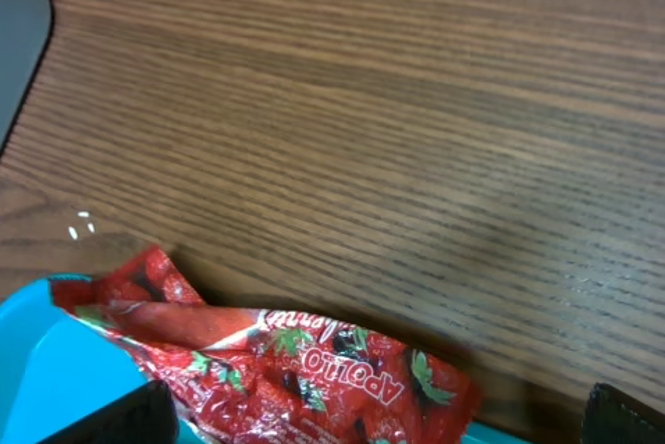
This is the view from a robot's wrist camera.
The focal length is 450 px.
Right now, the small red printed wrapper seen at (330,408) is 1.9 in from the gripper tips.
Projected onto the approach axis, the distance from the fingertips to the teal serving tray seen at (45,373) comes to 3.0 in.
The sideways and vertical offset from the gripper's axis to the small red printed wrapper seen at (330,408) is 0.6 in left and 1.3 in down.
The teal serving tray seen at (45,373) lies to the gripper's left.
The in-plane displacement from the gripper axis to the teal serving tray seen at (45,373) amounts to 5.6 in left and 2.3 in down.
